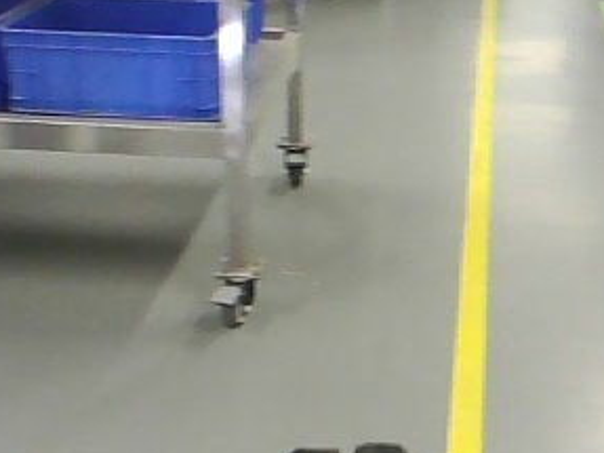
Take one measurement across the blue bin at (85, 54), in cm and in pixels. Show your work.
Actual size ≈ 41.4 cm
Edge pixels: (4, 51), (218, 60)
Size in the image = √((218 - 4)² + (60 - 51)²) = 214 px
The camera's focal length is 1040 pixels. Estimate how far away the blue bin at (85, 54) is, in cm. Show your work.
Distance = focal length · actual size / size in the image = 1040 · 41.4 / 214 = 201.2 cm
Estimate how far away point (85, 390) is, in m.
1.85
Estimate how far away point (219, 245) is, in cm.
240.1
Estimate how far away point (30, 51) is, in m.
1.98
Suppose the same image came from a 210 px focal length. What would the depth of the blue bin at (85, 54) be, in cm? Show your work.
Distance = focal length · actual size / size in the image = 210 · 41.4 / 214 = 40.6 cm
